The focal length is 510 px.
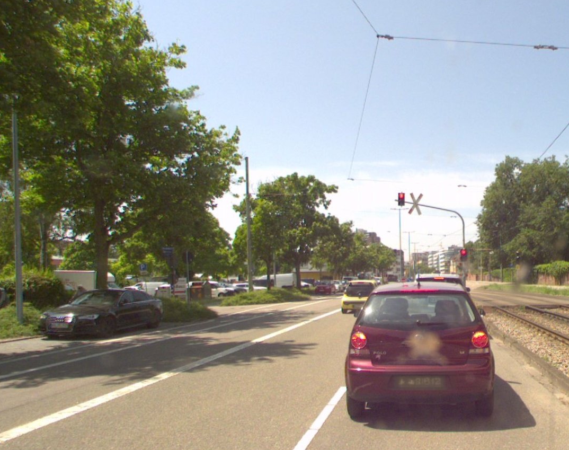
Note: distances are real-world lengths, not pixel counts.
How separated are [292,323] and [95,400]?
1129 cm

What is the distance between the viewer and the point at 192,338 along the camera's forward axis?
15.0 meters

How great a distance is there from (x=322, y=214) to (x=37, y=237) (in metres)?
25.3

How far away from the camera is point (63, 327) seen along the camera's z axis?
16.8 meters

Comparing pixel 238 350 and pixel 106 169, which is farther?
pixel 106 169

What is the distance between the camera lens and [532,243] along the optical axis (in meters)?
68.9

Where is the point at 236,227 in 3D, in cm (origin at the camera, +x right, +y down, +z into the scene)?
(-385, 38, 5184)

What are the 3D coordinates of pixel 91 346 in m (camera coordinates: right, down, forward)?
(-4.78, 3.23, 14.99)

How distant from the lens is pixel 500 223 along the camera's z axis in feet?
230

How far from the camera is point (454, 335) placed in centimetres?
501

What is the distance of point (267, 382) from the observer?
767 centimetres

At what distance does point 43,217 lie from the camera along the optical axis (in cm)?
2697

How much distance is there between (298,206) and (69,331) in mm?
34801

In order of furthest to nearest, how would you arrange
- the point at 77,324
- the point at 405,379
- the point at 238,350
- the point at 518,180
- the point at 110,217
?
the point at 518,180, the point at 110,217, the point at 77,324, the point at 238,350, the point at 405,379

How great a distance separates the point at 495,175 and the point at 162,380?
70915 millimetres

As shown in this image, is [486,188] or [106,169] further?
[486,188]

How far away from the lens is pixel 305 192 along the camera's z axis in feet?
175

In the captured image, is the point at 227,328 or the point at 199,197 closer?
the point at 227,328

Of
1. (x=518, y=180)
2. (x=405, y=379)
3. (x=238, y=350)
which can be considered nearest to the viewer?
(x=405, y=379)

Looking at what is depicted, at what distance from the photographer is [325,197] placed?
180 ft

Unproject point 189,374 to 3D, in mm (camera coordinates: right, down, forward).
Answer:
(-1408, 2374, 8668)

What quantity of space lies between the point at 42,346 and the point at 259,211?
26.7m

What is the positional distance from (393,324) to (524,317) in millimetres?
14634
